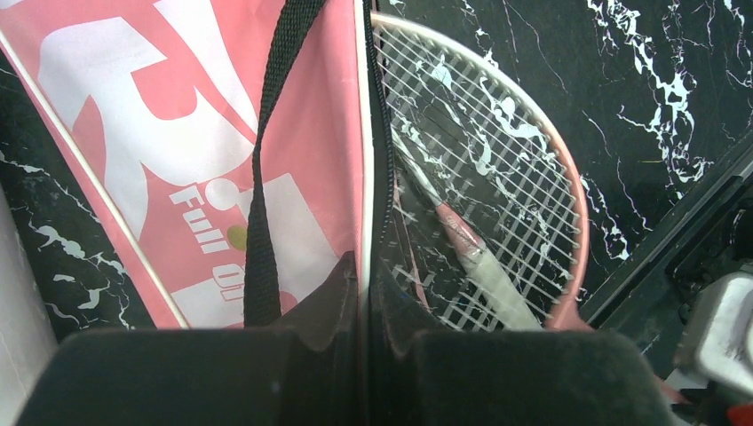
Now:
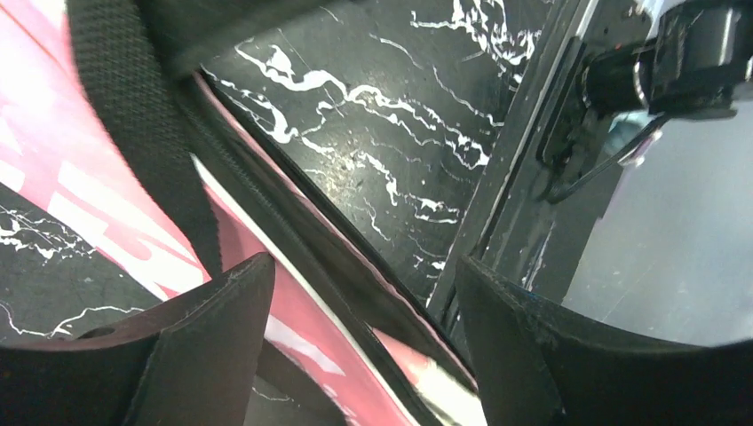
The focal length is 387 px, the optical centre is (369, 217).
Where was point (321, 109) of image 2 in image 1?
[520, 158]
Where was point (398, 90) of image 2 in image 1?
[584, 167]
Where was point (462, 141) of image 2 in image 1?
[614, 231]
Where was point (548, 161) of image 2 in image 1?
[676, 278]
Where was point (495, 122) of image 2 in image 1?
[646, 226]
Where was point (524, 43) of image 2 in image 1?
[696, 166]
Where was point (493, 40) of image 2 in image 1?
[673, 154]
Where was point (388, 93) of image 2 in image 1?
[576, 166]
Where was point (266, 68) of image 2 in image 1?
[495, 107]
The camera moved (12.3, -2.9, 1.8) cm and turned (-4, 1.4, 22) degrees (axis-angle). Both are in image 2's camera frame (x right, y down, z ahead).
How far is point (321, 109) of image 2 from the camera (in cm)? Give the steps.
Match in image 1: (520, 158)
Lens distortion: small
Without the rotation = (520, 158) rotated by (4, -1.4, -22) degrees = (474, 80)
Disparity in x = 474 - 321 = 153 px
Pixels from centre = 474 - 369 = 105 px
Depth = (focal length * move right - pixels from centre * move ahead) / disparity = (387 * 12.3 - 105 * 1.8) / 153 = (4760.1 - 189) / 153 = 4571.1 / 153 = 29.9 cm
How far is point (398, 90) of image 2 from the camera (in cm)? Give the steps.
Match in image 1: (584, 167)
Lens distortion: small
Without the rotation = (584, 167) rotated by (4, -1.4, -22) degrees = (536, 65)
Disparity in x = 536 - 398 = 138 px
Pixels from centre = 536 - 369 = 167 px
Depth = (focal length * move right - pixels from centre * move ahead) / disparity = (387 * 12.3 - 167 * 1.8) / 138 = (4760.1 - 300.6) / 138 = 4459.5 / 138 = 32.3 cm
